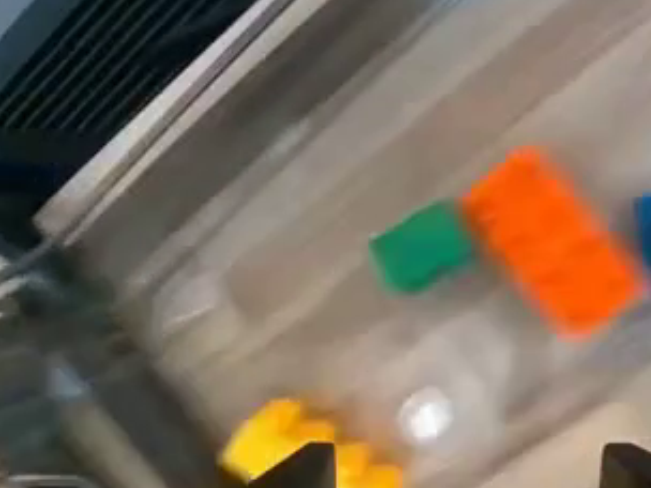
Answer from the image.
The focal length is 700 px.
wondering how long the orange block at <566, 260> is
65 mm
Whats the length of the green block at <425, 249>
31 mm
Could a parallel gripper set to 16 mm close around the orange block at <566, 260>? Yes or no?
no
the green block at <425, 249> how wide
21 mm
